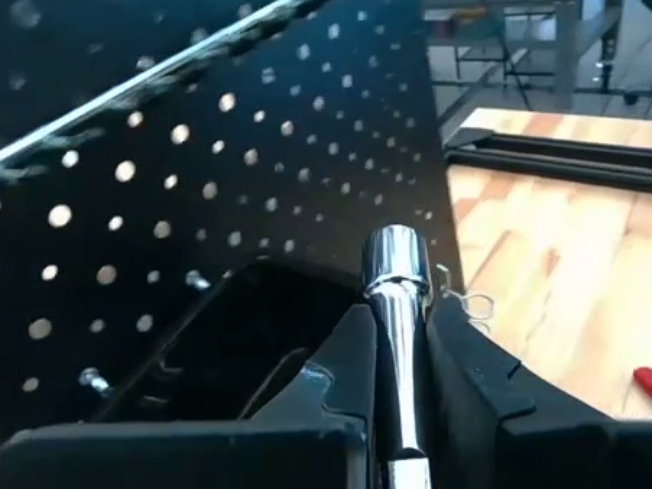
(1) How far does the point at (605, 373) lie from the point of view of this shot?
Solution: Estimated at 40.3 cm.
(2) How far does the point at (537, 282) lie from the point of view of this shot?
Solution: Estimated at 50.4 cm.
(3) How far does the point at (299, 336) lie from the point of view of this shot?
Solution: Estimated at 21.0 cm.
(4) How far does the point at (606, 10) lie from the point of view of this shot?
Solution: Estimated at 209.6 cm.
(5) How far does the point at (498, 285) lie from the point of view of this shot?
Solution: Estimated at 51.8 cm.
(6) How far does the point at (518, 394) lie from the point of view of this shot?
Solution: Estimated at 6.4 cm.
